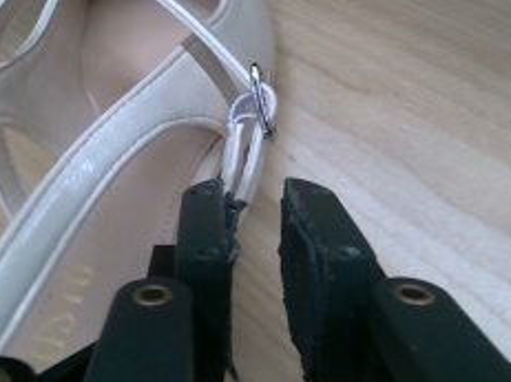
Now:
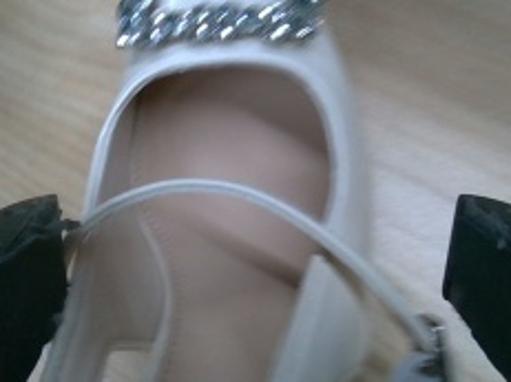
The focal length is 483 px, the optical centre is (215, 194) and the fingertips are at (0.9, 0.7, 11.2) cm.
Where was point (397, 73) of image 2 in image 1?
out of view
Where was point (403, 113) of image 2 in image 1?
[324, 16]
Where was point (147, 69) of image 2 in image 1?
out of view
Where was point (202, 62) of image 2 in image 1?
out of view
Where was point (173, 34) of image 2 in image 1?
out of view
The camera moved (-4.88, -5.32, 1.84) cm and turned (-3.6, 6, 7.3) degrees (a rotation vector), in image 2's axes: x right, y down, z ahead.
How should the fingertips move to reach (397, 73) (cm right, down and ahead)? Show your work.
In image 1: out of view, so can't triangulate
Depth by eye ≈ 15.9 cm
Right of the camera = (x − centre x) × depth / focal length = (397 − 215) × 15.9 / 483 = 6.0 cm
Down from the camera = (y − centre y) × depth / focal length = (73 − 194) × 15.9 / 483 = -4.0 cm
Offset = (right, down, depth) − fingertips = (6.0, -4.0, 15.9) − (0.9, 0.7, 11.2) = (5.1, -4.7, 4.7) cm
Would closing now pinch that exact spot? no
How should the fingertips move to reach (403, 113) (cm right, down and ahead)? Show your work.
In image 1: (324, 16)
Lens distortion: small
Without the rotation = (324, 16) rotated by (3.6, -6, -7.3) degrees = (249, -26)
Disparity in x = 249 − 403 = -154 px
Pixels from centre = 249 − 215 = 34 px
Depth = (focal length × move right − pixels from centre × move ahead) / disparity = (483 × (-4.88) − 34 × 1.84) / (-154) = (-2357.04 − 62.56) / (-154) = -2419.6 / (-154) = 15.7 cm
Right of the camera = (x − centre x) × depth / focal length = (403 − 215) × 15.7 / 483 = 6.1 cm
Down from the camera = (y − centre y) × depth / focal length = (113 − 194) × 15.7 / 483 = -2.6 cm
Offset = (right, down, depth) − fingertips = (6.1, -2.6, 15.7) − (0.9, 0.7, 11.2) = (5.2, -3.3, 4.5) cm
Would closing now pinch that exact spot? no
